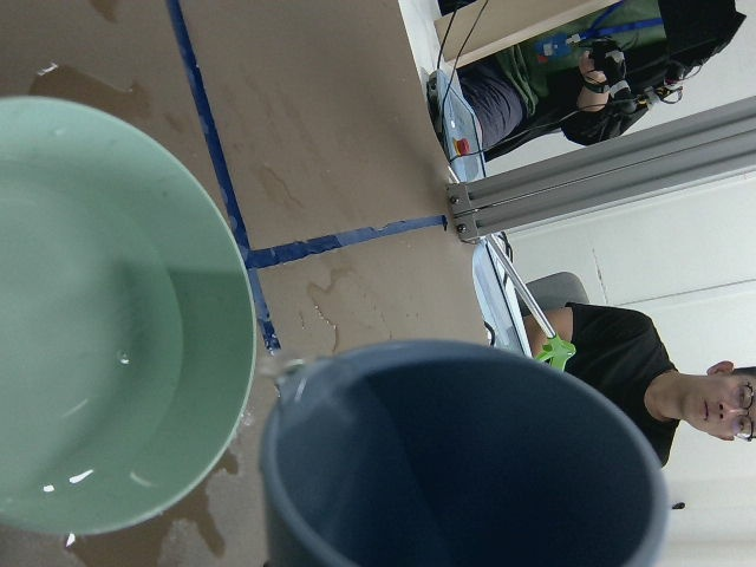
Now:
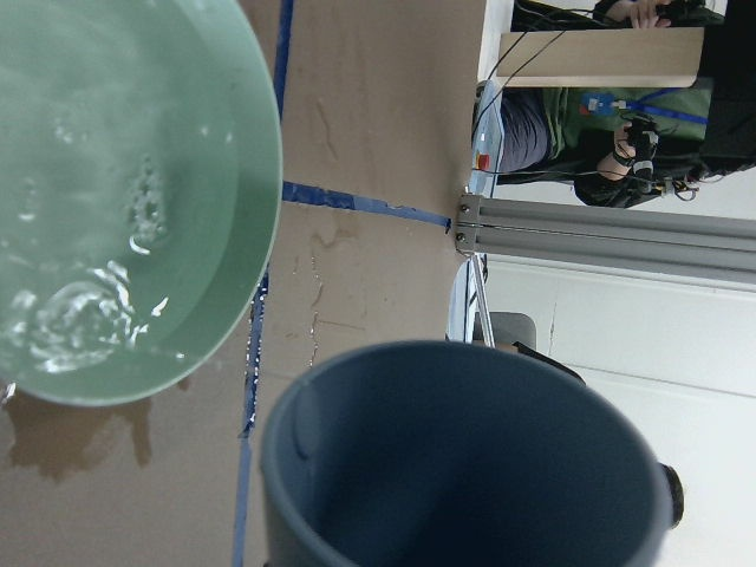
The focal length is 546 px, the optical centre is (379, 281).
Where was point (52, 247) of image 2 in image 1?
[58, 396]
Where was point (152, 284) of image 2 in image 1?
[161, 392]
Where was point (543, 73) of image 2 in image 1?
[488, 41]
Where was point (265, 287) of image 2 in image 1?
[278, 352]
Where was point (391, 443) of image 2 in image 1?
[405, 462]
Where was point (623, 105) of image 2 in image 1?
[577, 38]
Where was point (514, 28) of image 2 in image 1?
[444, 11]
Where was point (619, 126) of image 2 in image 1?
[582, 58]
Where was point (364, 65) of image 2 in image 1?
[298, 114]
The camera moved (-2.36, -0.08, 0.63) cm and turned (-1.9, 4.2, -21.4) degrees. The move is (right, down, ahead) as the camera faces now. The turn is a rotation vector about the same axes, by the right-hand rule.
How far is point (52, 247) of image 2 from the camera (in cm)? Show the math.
In image 1: (58, 396)
Lens distortion: small
Without the rotation = (58, 396) rotated by (1.9, -4.2, 21.4) degrees = (-14, 245)
Disparity in x = -14 - 52 = -66 px
Pixels from centre = -14 - 379 = -393 px
Depth = (focal length * move right - pixels from centre * move ahead) / disparity = (546 * (-2.36) - (-393) * 0.63) / (-66) = (-1288.56 - (-247.59)) / (-66) = -1040.97 / (-66) = 15.8 cm
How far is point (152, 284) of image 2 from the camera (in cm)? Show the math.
In image 1: (161, 392)
Lens distortion: small
Without the rotation = (161, 392) rotated by (1.9, -4.2, 21.4) degrees = (92, 280)
Disparity in x = 92 - 152 = -60 px
Pixels from centre = 92 - 379 = -287 px
Depth = (focal length * move right - pixels from centre * move ahead) / disparity = (546 * (-2.36) - (-287) * 0.63) / (-60) = (-1288.56 - (-180.81)) / (-60) = -1107.75 / (-60) = 18.5 cm
